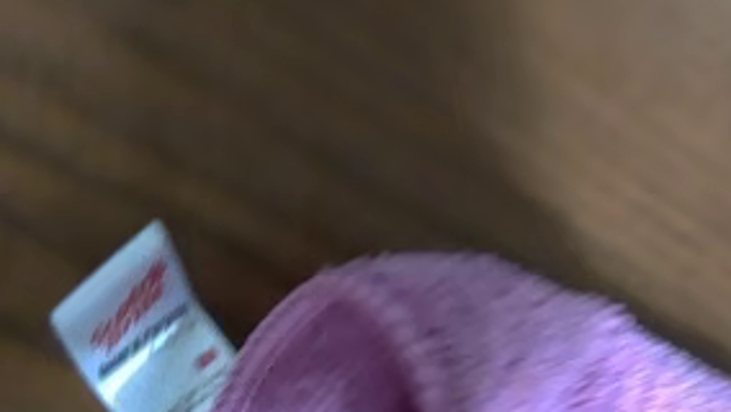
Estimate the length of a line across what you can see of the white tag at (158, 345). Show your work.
Real span ≈ 2.1 cm
Edges: (97, 393), (203, 312)
Span in pixels = sqrt((203 - 97)^2 + (393 - 312)^2) = 133 px
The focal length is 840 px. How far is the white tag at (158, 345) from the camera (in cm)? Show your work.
Distance from the camera = focal length * real span / span in pixels = 840 * 2.1 / 133 = 13.3 cm
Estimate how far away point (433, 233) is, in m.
0.166
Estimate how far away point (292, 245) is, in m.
0.149
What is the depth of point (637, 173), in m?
0.198
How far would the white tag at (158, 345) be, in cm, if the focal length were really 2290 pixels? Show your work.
Distance from the camera = focal length * real span / span in pixels = 2290 * 2.1 / 133 = 36.2 cm
